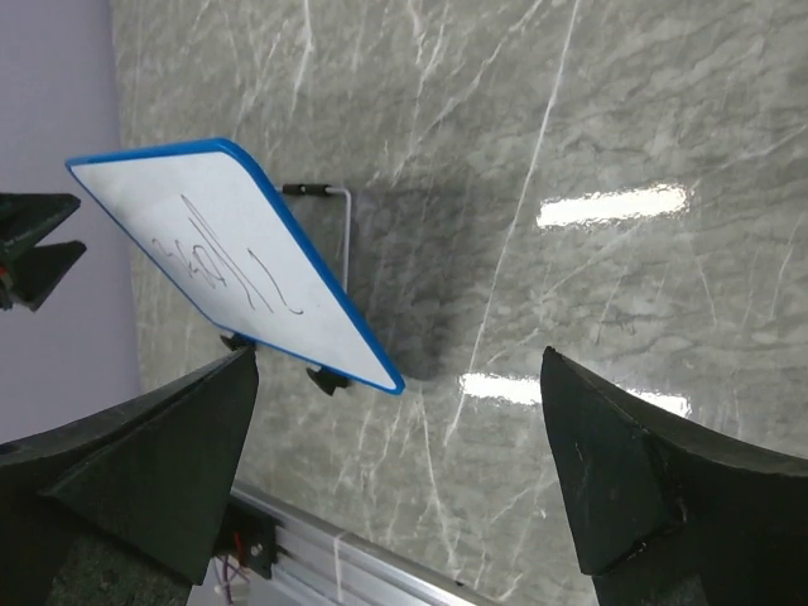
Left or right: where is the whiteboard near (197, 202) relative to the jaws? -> left
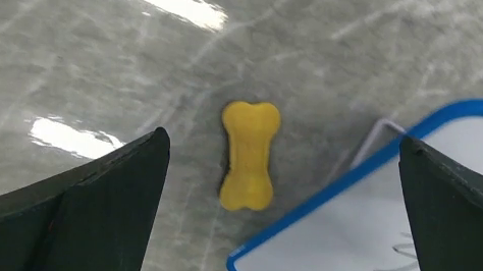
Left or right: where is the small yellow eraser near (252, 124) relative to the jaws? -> left
